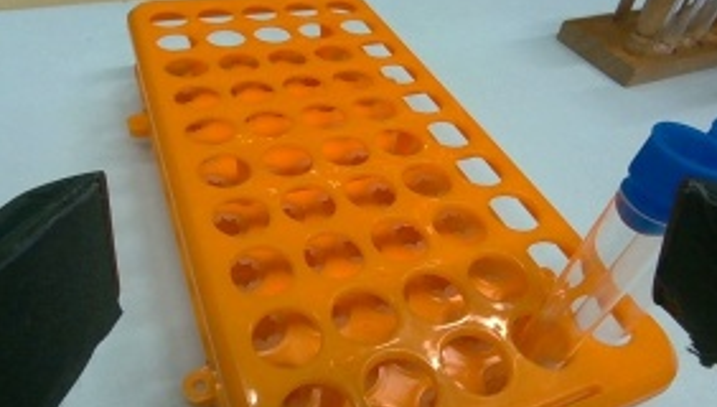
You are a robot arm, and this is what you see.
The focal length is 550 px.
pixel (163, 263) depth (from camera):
216 mm
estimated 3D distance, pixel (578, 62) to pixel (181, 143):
297 mm
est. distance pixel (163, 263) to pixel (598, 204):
207 mm
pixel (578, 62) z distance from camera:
383 mm
